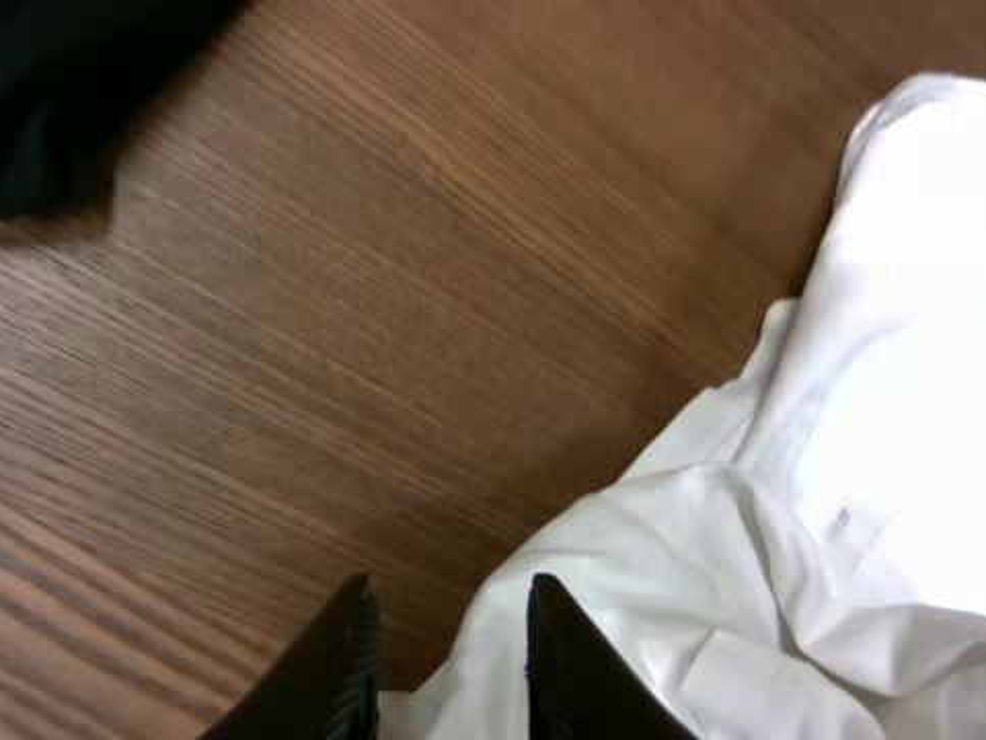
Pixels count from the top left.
left or right from the gripper to the white cloth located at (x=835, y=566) ... Right.
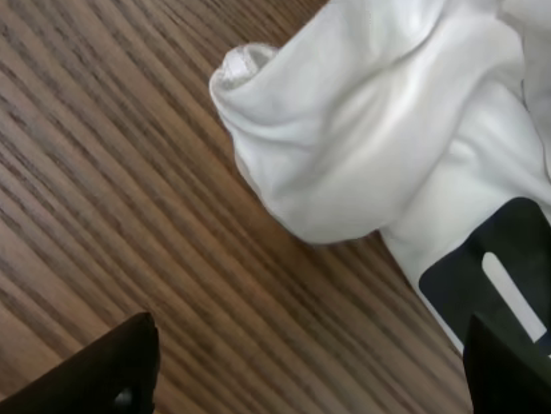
left or right from the gripper to the white cloth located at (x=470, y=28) ... Right.
